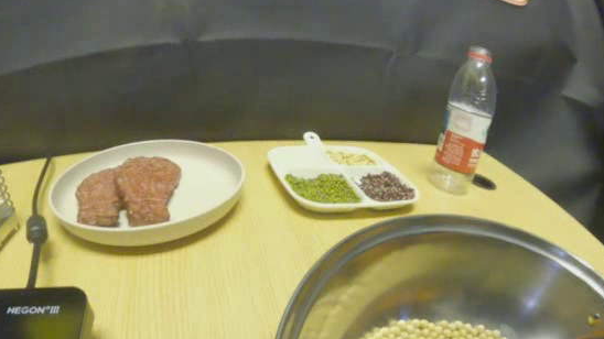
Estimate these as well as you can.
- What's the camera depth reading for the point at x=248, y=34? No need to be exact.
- approx. 49 cm
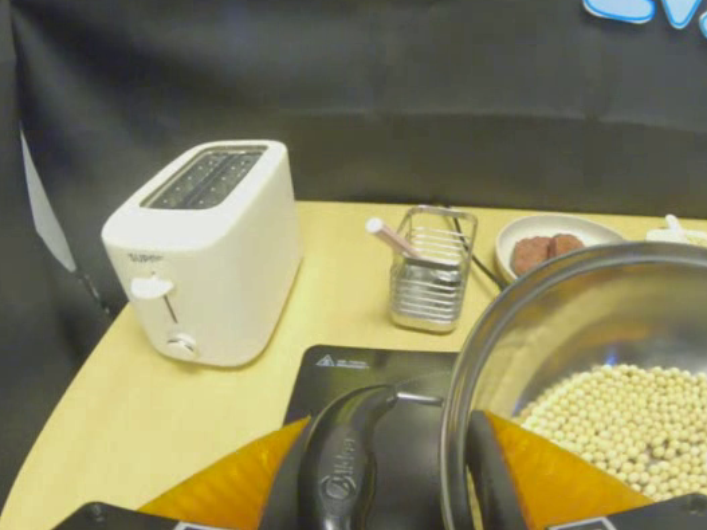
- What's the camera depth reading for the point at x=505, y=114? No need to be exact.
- approx. 57 cm
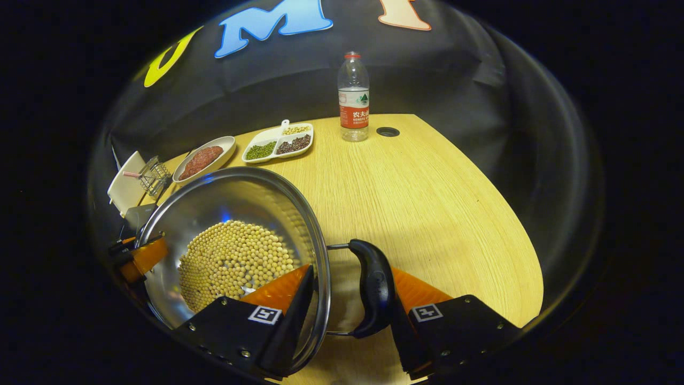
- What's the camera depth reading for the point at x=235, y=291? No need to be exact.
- approx. 13 cm
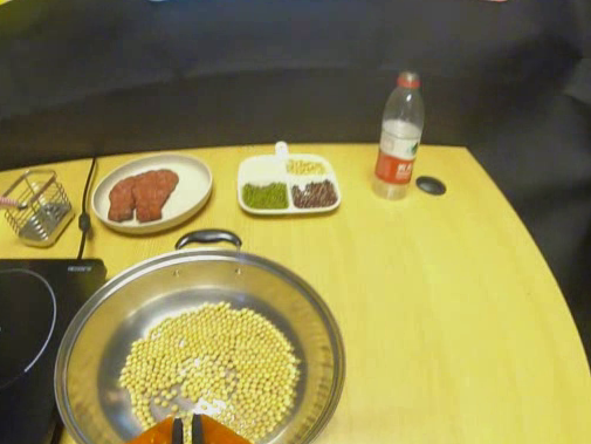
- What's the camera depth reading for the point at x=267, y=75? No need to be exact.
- approx. 62 cm
